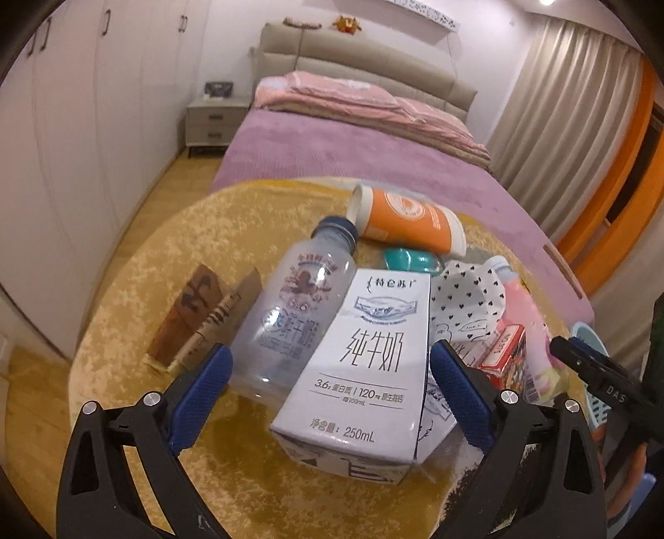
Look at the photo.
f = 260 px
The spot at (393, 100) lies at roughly 131.0 centimetres from the camera.
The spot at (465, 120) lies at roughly 185.9 centimetres from the camera.
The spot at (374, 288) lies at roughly 16.2 centimetres from the camera.
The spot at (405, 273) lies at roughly 17.0 centimetres from the camera.
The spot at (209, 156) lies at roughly 168.2 centimetres from the camera.
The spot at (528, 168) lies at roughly 163.0 centimetres from the camera.
